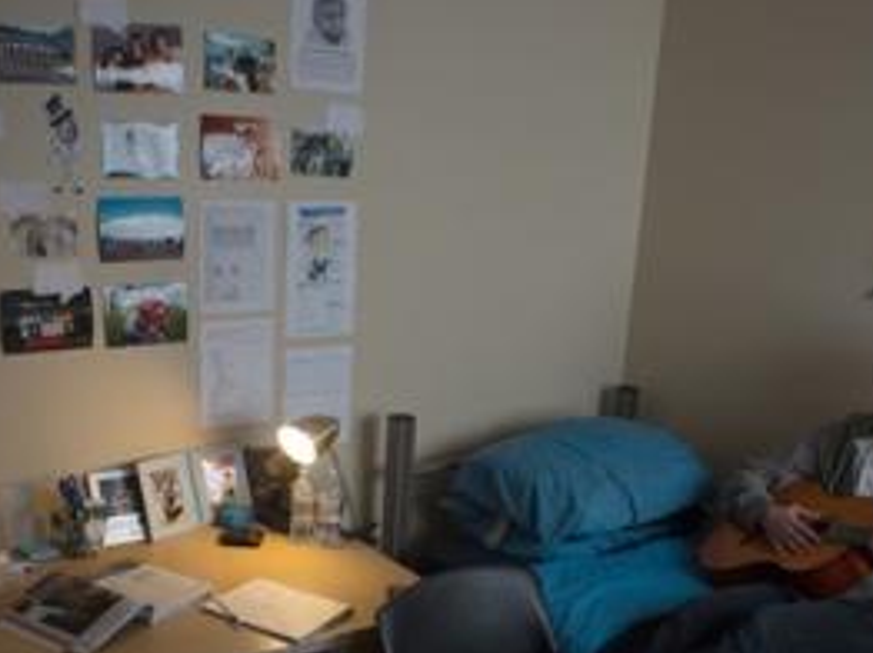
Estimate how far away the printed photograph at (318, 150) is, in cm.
236.4
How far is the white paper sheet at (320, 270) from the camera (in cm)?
245.1
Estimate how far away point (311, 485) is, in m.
2.31
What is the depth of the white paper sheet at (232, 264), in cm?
232.8
